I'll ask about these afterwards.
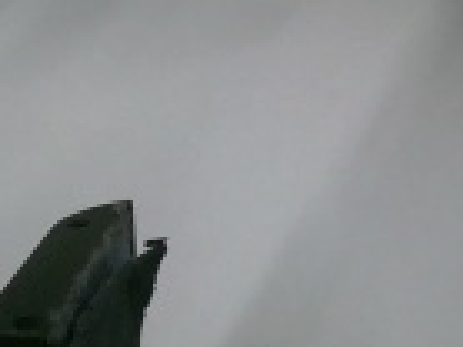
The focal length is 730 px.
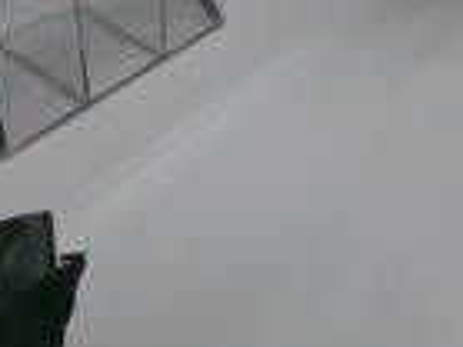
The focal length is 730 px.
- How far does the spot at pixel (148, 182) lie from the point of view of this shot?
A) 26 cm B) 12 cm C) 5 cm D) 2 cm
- A)
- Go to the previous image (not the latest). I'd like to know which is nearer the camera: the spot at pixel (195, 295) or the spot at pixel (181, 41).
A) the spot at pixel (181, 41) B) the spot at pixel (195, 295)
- B)
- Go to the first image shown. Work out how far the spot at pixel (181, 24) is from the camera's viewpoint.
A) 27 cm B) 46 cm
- A)
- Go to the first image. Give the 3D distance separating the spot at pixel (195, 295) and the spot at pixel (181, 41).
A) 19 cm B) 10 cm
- B)
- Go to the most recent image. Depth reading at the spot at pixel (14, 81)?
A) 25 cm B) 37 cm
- A)
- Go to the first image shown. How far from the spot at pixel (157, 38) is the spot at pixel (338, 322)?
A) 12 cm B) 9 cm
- A)
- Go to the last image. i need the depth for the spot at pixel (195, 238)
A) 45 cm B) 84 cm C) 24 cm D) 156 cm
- C)
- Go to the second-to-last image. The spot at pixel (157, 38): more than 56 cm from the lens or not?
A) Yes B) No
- B)
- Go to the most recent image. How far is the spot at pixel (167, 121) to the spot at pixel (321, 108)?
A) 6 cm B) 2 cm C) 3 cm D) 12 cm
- A)
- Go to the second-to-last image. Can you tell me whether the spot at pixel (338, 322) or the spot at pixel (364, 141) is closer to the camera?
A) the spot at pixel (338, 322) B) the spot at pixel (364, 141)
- A)
